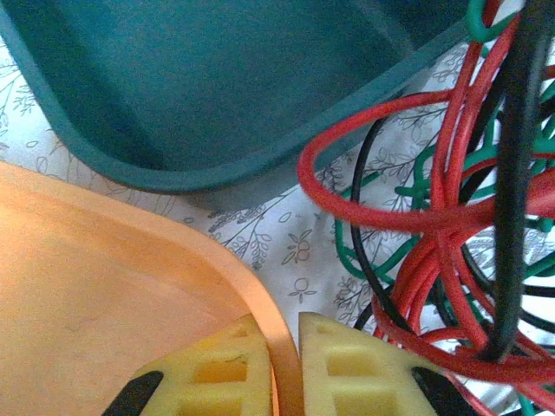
**Tell me if the gripper is on the right or left side of the teal tray seen at column 176, row 95 as shown in the photo.**
right

**If the teal tray seen at column 176, row 95 were slid to the orange tray seen at column 110, row 285, which way would it move in the image, down or up?**
down

**Based on the image, should the gripper go right or left to steer clear of the orange tray seen at column 110, row 285?**
right

